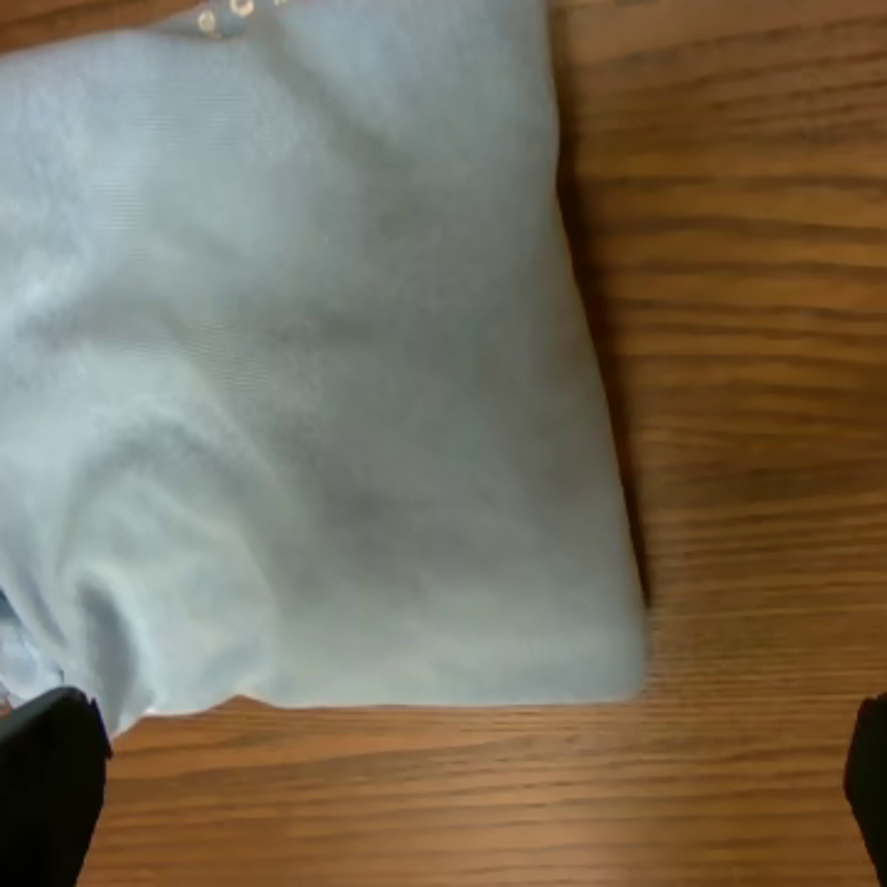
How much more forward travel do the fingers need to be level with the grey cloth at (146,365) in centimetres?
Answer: 10.6 cm
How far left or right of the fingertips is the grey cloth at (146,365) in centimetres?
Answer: 7.8 cm to the left
